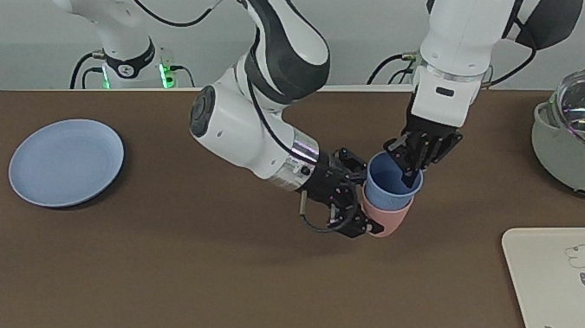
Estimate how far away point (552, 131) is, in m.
1.05
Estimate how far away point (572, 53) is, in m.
2.02
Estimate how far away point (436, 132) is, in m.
0.71
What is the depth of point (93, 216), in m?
1.03
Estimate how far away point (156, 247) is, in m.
1.00
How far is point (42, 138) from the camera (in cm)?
112.5
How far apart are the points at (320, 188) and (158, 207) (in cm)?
40.9
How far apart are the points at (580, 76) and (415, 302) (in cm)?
58.3
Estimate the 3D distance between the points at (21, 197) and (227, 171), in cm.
40.6
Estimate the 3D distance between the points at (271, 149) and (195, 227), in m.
0.36
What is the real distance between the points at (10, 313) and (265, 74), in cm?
61.8
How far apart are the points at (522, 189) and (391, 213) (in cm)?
41.2
